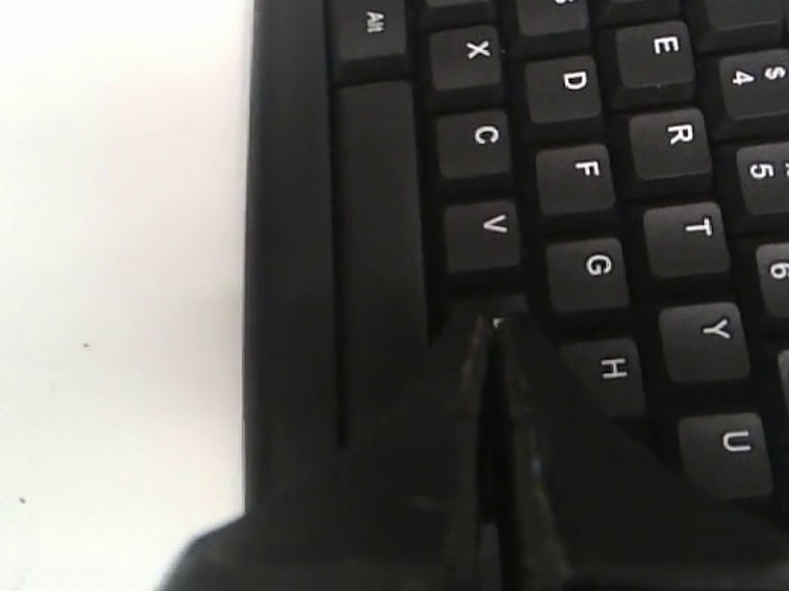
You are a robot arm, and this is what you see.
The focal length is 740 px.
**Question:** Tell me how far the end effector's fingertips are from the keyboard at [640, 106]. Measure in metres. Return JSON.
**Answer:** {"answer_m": 0.068}

